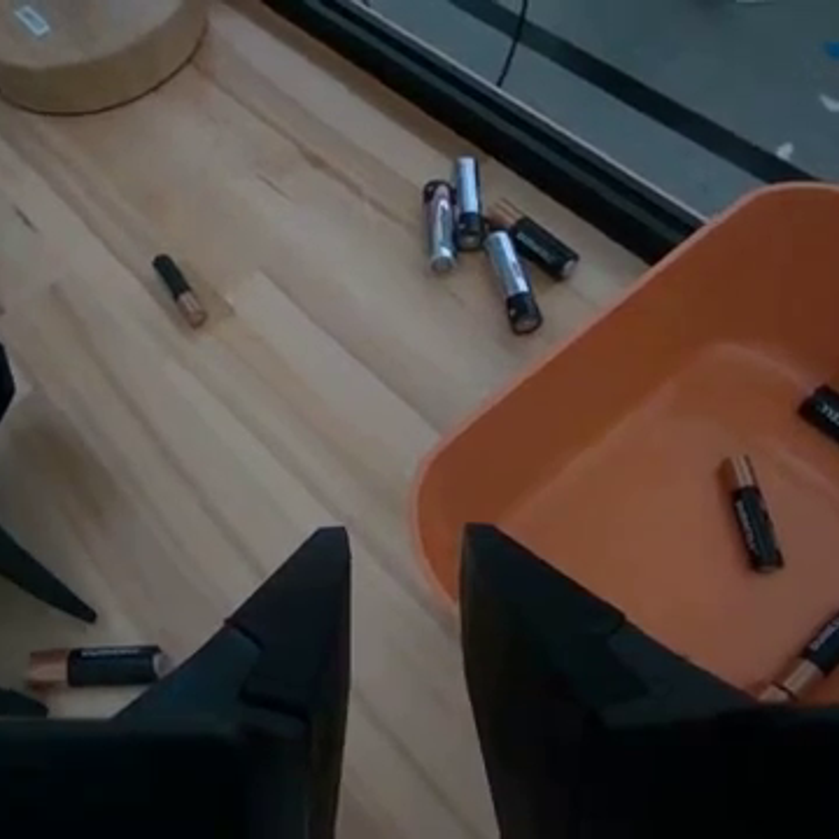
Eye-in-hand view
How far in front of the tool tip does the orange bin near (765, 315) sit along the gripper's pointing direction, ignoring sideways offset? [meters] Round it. 0.20
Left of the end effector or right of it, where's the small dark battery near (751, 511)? right
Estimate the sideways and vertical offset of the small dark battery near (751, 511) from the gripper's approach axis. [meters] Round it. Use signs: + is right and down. [0.15, 0.07]
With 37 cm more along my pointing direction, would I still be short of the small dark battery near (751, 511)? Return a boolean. False
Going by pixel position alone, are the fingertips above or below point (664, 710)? Above
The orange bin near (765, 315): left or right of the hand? right
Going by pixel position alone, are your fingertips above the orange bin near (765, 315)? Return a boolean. False
